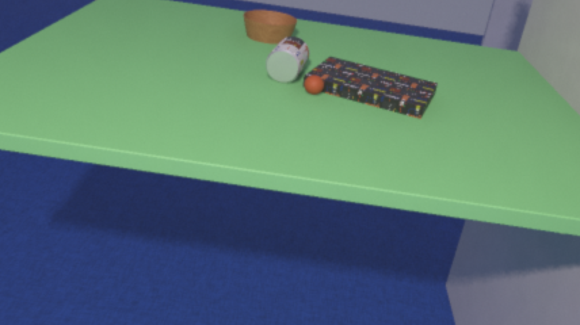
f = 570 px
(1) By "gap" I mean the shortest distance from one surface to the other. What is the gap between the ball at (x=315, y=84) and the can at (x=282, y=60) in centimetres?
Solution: 2.7 cm.
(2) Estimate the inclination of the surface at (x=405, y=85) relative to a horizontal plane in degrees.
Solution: 0 deg.
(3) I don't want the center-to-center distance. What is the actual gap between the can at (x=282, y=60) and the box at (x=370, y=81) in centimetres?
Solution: 1.1 cm.
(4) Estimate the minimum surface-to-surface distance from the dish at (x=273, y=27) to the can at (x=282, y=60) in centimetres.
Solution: 14.4 cm.
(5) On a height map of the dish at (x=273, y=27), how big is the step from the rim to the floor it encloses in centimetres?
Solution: 4.9 cm.
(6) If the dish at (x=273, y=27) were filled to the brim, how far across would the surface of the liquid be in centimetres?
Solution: 13.5 cm.
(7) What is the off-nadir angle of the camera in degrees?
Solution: 61 deg.
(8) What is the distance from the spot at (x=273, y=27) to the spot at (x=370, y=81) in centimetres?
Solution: 33.5 cm.
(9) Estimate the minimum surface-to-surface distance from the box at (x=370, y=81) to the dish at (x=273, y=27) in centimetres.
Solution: 16.6 cm.
